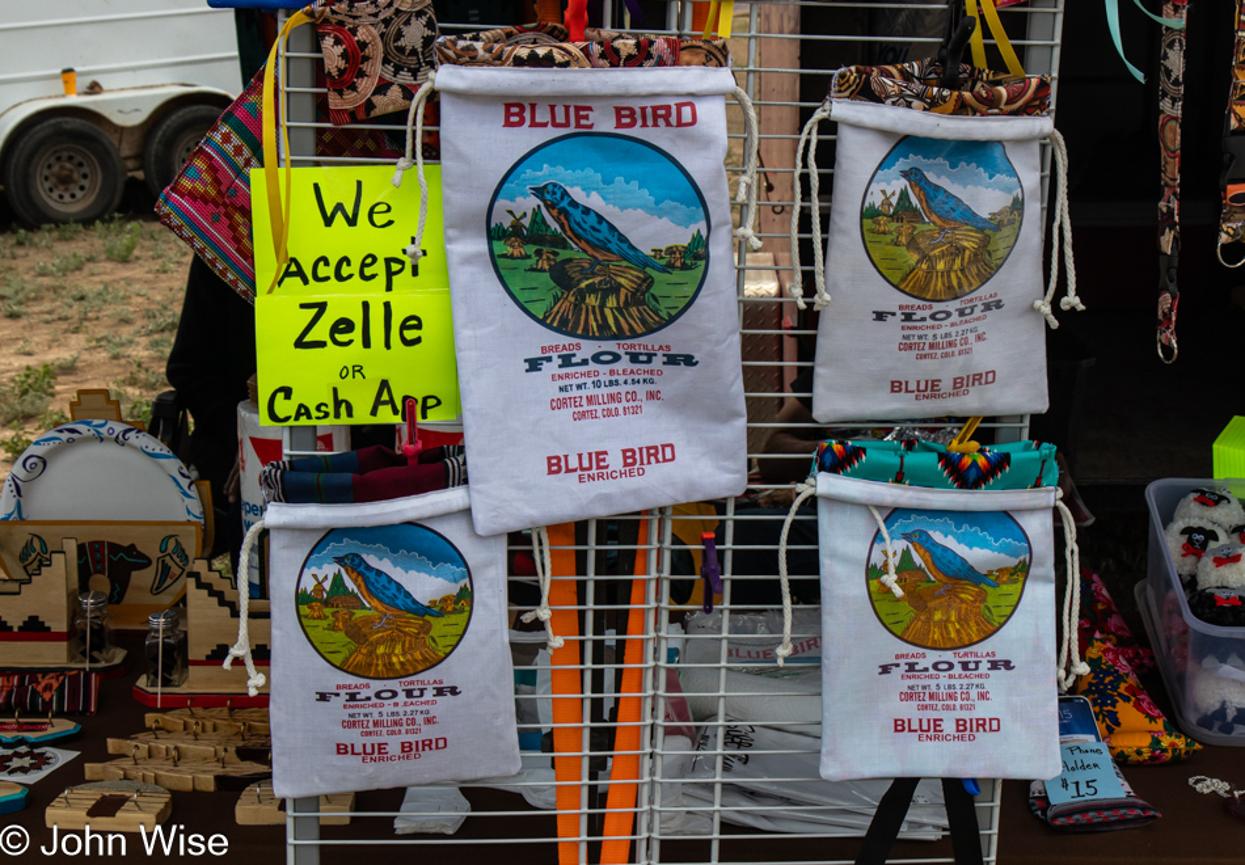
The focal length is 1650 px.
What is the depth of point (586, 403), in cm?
127.8
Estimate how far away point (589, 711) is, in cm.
138.5
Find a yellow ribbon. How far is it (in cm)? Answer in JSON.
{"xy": [273, 153], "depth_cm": 125.6}
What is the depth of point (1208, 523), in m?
1.813
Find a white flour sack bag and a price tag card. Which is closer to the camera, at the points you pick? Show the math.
White flour sack bag: at (593, 282), depth ≈ 126.9 cm
Price tag card: at (1084, 775), depth ≈ 161.8 cm
Depths: 126.9 < 161.8
Closer: white flour sack bag
